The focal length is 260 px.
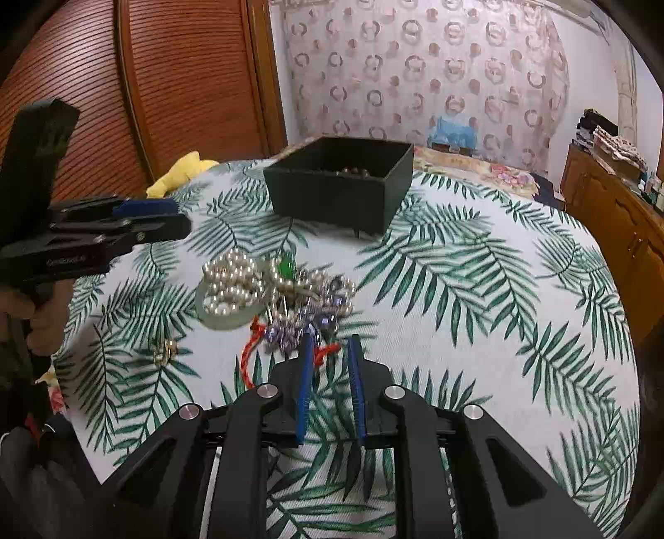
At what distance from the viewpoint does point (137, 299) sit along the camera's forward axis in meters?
0.208

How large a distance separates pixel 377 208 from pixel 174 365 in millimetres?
207

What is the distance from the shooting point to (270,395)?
0.075 m

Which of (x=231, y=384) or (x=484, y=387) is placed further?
(x=231, y=384)

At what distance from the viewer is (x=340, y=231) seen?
9.59 inches

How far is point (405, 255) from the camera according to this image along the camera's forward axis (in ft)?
0.694

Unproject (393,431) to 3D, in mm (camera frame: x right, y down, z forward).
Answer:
(18, 44, 63)

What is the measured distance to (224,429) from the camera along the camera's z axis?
6.5cm

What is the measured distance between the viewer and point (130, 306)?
0.202 metres

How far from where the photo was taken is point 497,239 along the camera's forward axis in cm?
21.4

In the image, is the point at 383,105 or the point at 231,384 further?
the point at 383,105

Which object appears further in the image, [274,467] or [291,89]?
[291,89]

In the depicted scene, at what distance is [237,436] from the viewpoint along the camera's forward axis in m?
0.057

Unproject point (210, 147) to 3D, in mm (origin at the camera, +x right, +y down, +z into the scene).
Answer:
(-557, -613, 979)

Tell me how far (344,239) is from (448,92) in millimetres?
1992

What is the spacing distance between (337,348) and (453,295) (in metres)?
0.095

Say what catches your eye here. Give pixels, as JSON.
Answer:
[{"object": "small gold ring", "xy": [165, 350]}, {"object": "pale green bangle", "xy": [208, 315]}, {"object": "red cord", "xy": [244, 359]}]

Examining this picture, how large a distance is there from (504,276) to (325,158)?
267mm
